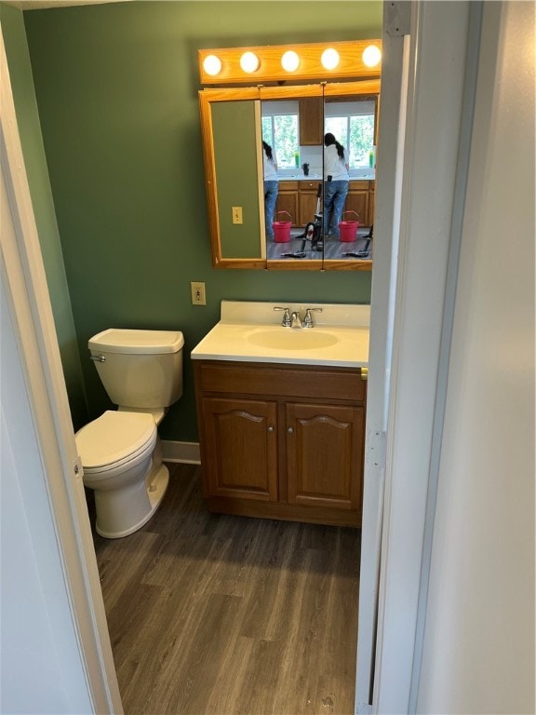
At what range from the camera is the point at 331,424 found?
2.13 metres

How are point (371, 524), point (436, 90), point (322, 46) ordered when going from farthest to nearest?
point (322, 46), point (371, 524), point (436, 90)

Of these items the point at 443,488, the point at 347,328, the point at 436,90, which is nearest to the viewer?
the point at 436,90

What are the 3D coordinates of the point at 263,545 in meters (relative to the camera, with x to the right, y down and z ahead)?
(-0.02, 0.84, 2.29)

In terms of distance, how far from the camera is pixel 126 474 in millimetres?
2189

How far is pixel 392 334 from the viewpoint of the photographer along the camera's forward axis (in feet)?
3.35

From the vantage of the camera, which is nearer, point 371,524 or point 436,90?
point 436,90

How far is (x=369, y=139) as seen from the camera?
7.00 feet

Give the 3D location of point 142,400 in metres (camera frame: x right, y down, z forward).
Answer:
(-0.62, 0.21, 2.54)

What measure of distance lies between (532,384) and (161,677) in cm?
168

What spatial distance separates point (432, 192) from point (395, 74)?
0.23 m

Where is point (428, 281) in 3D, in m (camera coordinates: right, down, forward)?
(0.28, -0.13, 0.90)

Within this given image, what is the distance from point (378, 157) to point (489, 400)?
50cm

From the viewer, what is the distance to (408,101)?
86 cm

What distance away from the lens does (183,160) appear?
2.34m

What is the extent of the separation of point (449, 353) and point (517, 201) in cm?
38

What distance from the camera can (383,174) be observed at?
3.08 feet

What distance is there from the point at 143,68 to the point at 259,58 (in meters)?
0.52

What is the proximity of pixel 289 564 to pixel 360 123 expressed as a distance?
1.87 metres

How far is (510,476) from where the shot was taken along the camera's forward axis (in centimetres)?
60

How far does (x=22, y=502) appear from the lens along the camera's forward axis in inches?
46.4

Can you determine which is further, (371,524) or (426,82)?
(371,524)

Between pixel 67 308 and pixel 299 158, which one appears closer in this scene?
pixel 299 158
